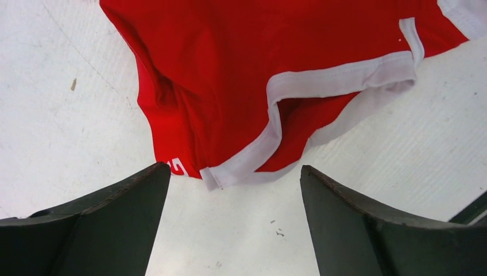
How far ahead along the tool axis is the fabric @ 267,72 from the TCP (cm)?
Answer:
Approx. 7.5 cm
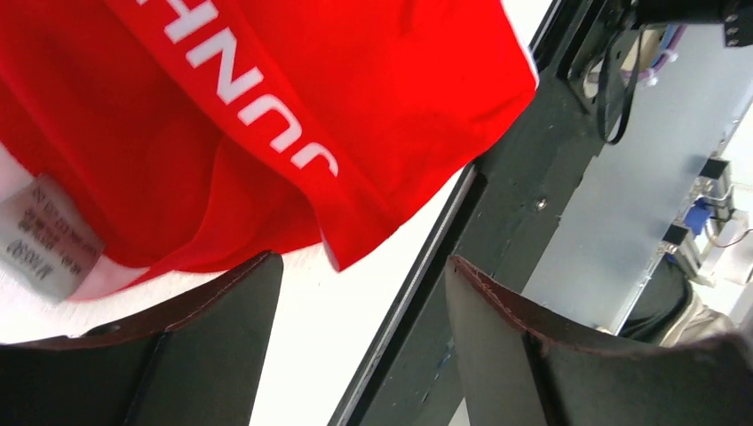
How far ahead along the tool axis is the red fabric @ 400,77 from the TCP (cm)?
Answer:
Approx. 8.2 cm
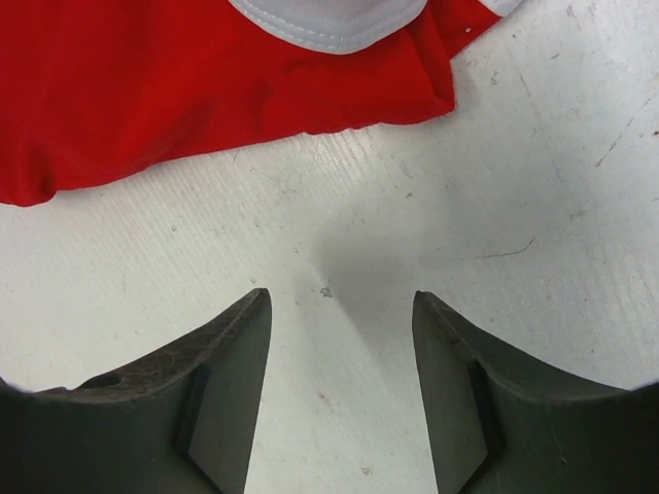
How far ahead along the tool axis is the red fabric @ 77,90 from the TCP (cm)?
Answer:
Approx. 4.8 cm
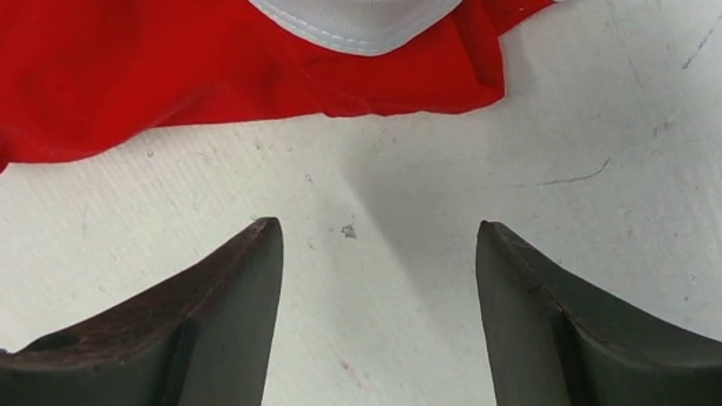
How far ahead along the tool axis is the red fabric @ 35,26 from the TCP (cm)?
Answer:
Approx. 4.2 cm
